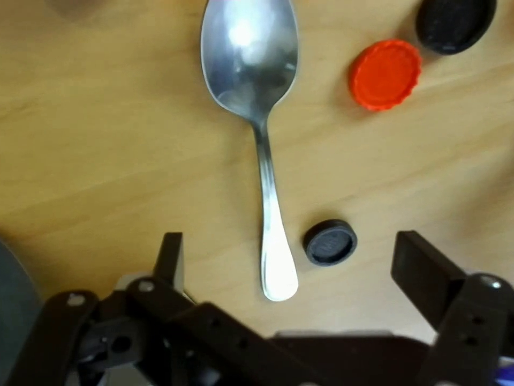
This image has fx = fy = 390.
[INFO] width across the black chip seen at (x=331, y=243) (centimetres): 3.1
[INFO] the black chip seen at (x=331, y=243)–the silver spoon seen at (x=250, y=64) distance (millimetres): 118
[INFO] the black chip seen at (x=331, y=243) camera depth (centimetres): 23.4
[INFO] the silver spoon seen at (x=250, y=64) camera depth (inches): 6.8
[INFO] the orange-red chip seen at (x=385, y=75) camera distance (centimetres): 18.2
